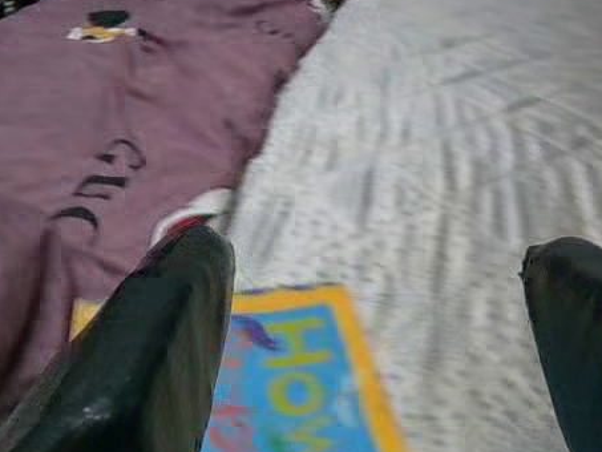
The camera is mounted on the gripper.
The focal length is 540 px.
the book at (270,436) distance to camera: 31.4 cm
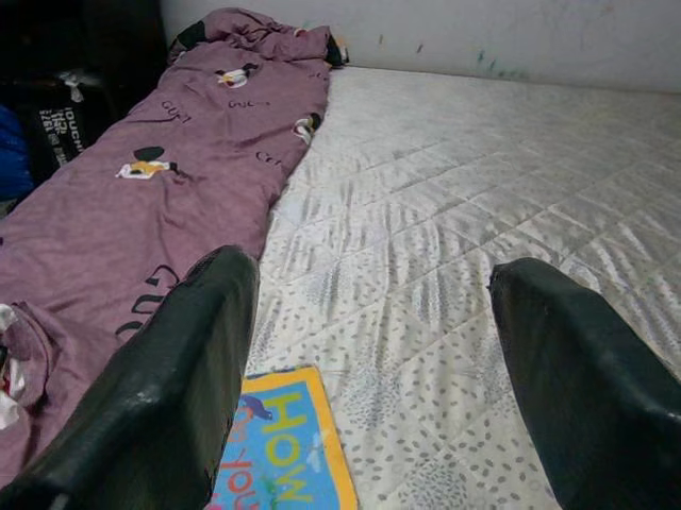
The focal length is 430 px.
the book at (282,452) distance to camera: 41.5 cm
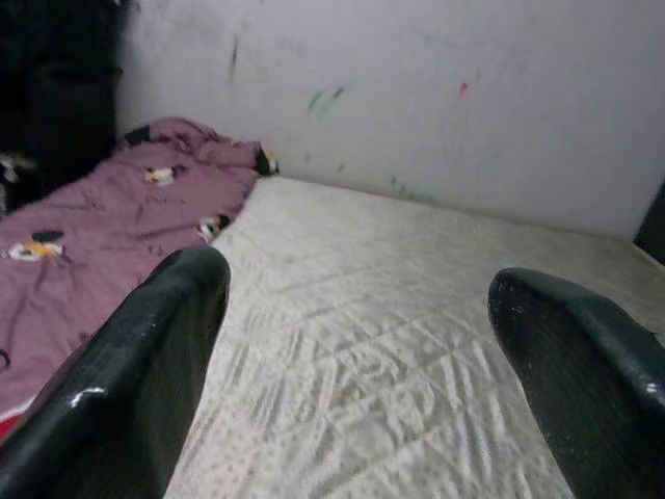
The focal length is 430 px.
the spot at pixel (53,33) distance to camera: 102.5 cm
